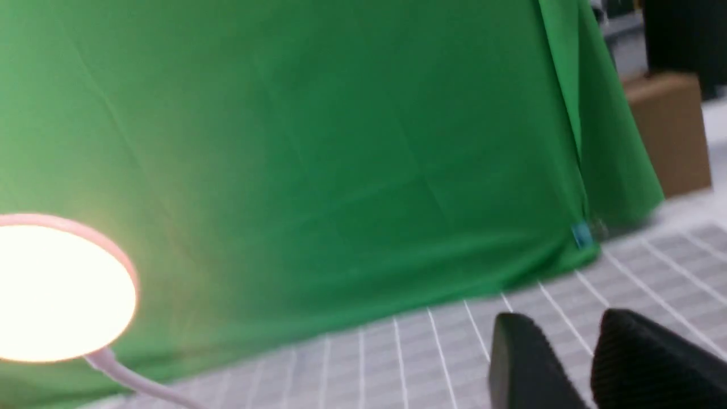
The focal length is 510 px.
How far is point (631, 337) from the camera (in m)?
0.107
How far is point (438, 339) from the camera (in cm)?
60.5
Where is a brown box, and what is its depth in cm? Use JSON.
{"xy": [670, 130], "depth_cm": 69.1}
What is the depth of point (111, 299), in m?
0.261
